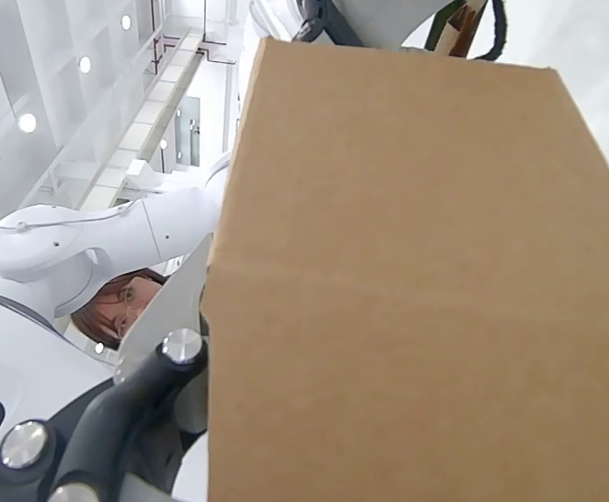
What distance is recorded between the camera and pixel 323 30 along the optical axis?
0.564 ft

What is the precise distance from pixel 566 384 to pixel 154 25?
288.89 inches

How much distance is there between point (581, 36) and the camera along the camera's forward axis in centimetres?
33.5

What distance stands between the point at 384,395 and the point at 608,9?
0.39 metres

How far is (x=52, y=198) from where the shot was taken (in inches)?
184.53

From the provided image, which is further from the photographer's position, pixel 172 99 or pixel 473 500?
pixel 172 99

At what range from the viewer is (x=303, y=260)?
0.172 feet

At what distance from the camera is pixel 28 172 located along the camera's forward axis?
4.34m

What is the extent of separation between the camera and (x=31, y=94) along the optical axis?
410.6cm

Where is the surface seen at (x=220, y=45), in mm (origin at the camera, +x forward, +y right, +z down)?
(6102, -1295, -3179)

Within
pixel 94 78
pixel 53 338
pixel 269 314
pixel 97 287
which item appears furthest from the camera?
pixel 94 78

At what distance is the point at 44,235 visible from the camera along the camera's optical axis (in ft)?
1.50

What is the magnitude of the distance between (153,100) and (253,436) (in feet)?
21.80

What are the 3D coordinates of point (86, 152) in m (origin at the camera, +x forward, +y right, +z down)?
(5.124, -2.905, -1.307)

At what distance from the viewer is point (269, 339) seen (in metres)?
0.05

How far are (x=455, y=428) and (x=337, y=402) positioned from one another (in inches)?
0.55

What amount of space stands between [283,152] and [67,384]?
0.39 metres

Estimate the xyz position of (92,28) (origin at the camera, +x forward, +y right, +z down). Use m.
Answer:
(4.814, -2.713, -2.858)

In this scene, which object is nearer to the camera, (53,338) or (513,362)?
(513,362)

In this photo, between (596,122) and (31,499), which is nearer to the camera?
(31,499)

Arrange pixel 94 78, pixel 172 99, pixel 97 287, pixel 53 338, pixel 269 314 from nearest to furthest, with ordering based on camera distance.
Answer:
pixel 269 314 → pixel 53 338 → pixel 97 287 → pixel 94 78 → pixel 172 99

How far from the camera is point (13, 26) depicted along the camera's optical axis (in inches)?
145.66
